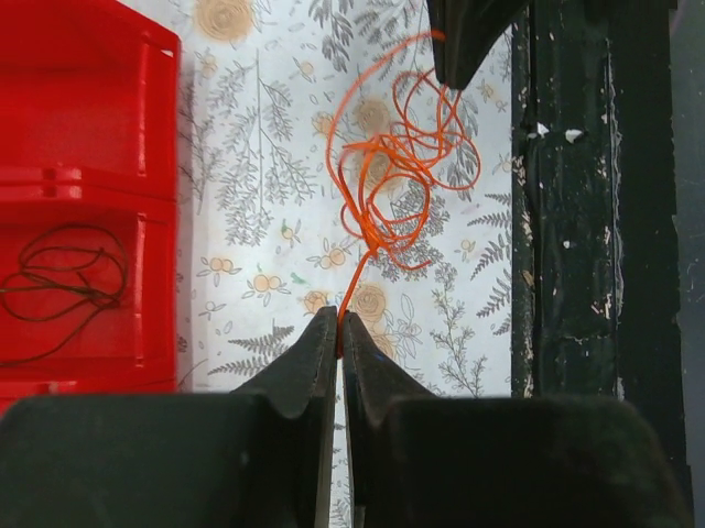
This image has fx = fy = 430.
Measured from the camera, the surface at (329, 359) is ten centimetres away.
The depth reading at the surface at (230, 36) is thirty-four centimetres.
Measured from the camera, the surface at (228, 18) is thirty-four centimetres away.
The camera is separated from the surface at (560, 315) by thirty-five centimetres.
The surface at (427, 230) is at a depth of thirty-four centimetres.
